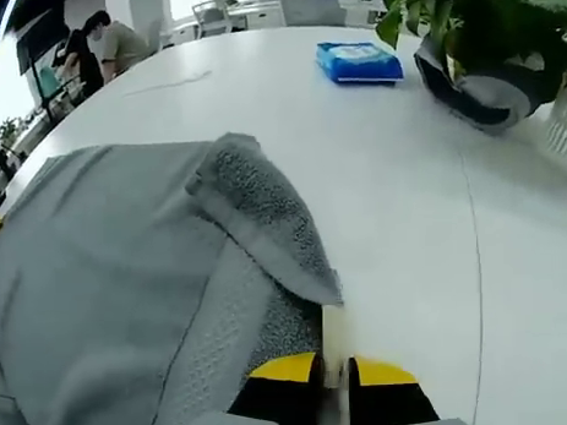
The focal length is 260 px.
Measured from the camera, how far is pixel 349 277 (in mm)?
142

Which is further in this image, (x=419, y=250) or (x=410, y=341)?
(x=419, y=250)

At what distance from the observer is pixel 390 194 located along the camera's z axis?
18.0 centimetres

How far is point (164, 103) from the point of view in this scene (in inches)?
15.53

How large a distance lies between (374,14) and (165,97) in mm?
2727

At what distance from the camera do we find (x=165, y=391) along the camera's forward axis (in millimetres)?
110

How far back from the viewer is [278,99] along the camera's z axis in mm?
316

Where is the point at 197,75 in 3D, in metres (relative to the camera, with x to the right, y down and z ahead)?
(-0.195, -0.294, 0.481)

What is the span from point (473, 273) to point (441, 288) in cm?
2.7

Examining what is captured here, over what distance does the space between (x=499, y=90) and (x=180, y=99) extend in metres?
0.456

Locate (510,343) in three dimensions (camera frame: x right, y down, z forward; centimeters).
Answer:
(12.7, 7.5, 9.1)

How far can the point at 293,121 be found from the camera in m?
0.269

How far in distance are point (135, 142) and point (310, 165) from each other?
26.1 cm

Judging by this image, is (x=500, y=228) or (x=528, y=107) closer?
(x=500, y=228)

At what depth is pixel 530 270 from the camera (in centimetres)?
11.6

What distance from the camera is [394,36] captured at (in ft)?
1.076

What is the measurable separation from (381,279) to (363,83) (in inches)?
12.06

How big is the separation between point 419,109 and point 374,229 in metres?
0.205

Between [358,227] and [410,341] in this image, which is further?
[358,227]

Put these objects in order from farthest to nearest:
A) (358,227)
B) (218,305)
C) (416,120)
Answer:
(416,120) → (358,227) → (218,305)

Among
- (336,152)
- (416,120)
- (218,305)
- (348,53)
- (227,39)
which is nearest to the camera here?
(218,305)

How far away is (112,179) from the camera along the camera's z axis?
0.259 metres

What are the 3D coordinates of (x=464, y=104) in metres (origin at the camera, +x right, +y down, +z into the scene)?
(0.220, -0.145, 0.247)
